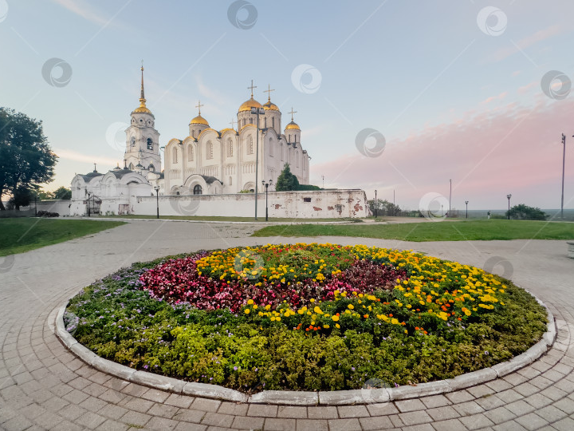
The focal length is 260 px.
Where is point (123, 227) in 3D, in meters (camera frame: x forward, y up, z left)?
(22.03, -0.95, 13.35)

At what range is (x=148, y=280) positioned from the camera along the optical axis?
609 centimetres

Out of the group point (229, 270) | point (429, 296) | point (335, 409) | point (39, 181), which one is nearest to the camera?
point (335, 409)

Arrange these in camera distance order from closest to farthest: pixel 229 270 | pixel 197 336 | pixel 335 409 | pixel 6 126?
pixel 335 409 < pixel 197 336 < pixel 229 270 < pixel 6 126

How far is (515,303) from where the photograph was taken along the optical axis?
4.55 m

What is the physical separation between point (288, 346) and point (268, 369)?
41cm

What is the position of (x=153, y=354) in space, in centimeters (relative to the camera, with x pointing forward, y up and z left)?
(321, -167, 160)

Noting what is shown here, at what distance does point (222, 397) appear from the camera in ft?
8.57

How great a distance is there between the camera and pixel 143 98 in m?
52.5

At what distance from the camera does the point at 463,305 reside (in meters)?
4.18

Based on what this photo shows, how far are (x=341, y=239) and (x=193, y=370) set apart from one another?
12.5 m

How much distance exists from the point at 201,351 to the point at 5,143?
46124 millimetres

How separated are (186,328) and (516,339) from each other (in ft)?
14.4

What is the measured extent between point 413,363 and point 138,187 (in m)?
49.6

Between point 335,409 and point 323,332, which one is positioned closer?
point 335,409

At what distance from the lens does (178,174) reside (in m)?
50.5

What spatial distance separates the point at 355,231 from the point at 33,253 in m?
16.4

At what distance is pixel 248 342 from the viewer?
3245mm

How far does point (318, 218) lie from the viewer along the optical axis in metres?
32.6

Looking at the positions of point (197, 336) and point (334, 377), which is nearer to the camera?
point (334, 377)

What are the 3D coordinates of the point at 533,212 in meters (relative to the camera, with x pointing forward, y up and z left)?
(34.08, 0.36, -32.80)

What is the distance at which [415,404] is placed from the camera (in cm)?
249

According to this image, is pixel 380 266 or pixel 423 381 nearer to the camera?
pixel 423 381
